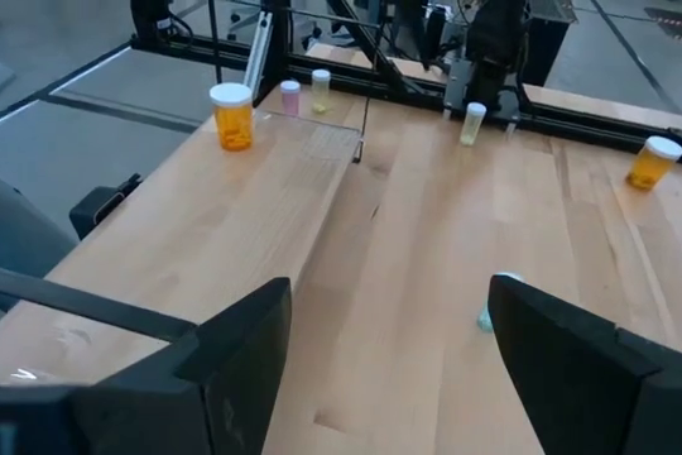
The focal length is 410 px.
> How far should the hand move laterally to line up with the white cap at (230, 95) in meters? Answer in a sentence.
It comes to 0.155 metres left.
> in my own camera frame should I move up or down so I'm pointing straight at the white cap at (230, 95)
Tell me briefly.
Needs to go up.
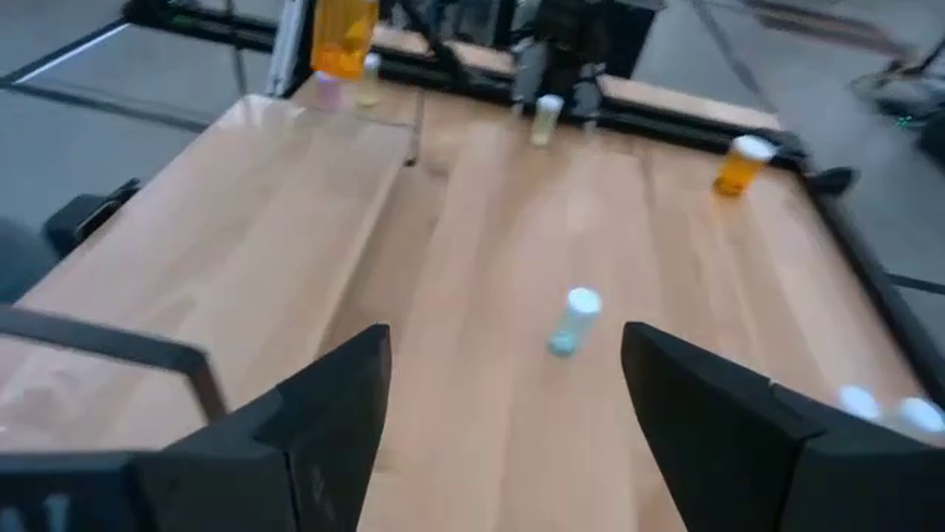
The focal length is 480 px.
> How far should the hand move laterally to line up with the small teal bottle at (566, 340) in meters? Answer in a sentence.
It comes to 0.067 metres right.
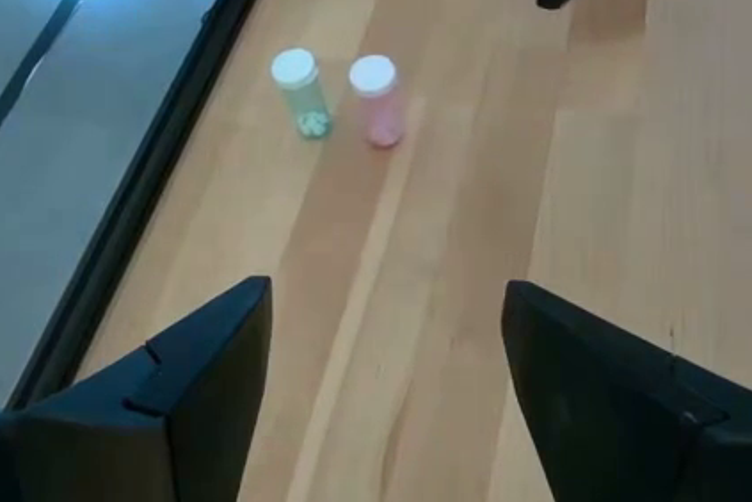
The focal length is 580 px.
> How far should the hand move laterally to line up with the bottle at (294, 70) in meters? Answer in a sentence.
It comes to 0.037 metres left.
